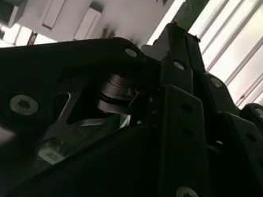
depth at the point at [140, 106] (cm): 11.9
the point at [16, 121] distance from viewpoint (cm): 7.3
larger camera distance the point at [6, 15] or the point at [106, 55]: point at [6, 15]
